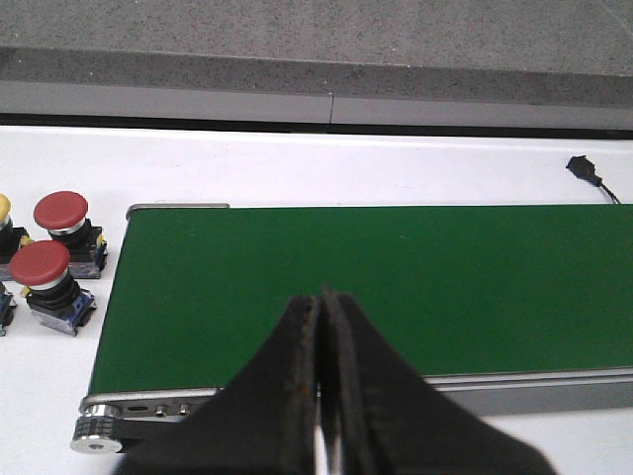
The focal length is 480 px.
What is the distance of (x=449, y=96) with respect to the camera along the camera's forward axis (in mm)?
547

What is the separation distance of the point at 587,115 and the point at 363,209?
36.5cm

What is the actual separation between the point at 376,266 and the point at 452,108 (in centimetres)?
28.5

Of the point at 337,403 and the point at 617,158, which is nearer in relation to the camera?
the point at 337,403

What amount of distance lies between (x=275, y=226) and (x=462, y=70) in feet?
0.928

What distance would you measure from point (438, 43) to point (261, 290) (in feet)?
1.205

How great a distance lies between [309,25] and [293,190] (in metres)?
0.196

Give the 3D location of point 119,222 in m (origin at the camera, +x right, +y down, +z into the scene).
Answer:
(-0.188, 0.006, 0.462)

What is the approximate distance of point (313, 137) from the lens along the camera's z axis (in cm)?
57.4

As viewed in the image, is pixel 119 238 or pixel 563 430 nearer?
pixel 563 430

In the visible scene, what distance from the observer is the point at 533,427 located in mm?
362

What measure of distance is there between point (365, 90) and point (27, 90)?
0.363m

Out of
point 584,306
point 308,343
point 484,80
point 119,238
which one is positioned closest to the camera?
point 308,343

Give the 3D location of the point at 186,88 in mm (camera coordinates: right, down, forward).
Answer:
(-141, -137, 526)

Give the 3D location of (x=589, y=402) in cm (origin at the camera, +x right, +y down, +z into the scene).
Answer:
(20.0, 13.7, 35.8)

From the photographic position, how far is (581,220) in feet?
1.363

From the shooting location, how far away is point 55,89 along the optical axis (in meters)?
0.522

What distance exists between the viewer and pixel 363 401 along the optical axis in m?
0.071

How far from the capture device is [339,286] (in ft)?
1.157

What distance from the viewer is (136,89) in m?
0.526

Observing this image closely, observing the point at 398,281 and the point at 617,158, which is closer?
the point at 398,281

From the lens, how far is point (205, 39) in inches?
20.30

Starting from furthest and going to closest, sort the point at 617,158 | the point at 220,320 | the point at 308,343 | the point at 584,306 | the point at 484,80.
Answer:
the point at 617,158 > the point at 484,80 > the point at 584,306 > the point at 220,320 > the point at 308,343
